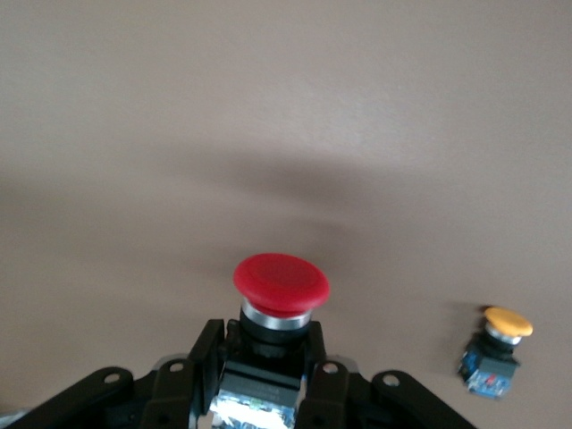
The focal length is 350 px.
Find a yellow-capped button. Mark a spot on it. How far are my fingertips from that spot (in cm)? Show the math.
Where the fingertips would meet: pixel (265, 341), depth ~ 16.4 cm
Yellow-capped button: pixel (496, 349), depth ~ 31.7 cm
Ahead = object depth - fingertip depth = 31.7 - 16.4 = 15.3 cm
Right of the fingertips ~ 20.3 cm
Down from the fingertips ~ 6.4 cm
Total distance = sqrt(ahead**2 + right**2 + down**2) = sqrt(15.3**2 + 20.3**2 + 6.4**2) = 26.2 cm
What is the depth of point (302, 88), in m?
0.31
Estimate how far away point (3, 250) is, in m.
0.37
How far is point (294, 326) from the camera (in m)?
0.13
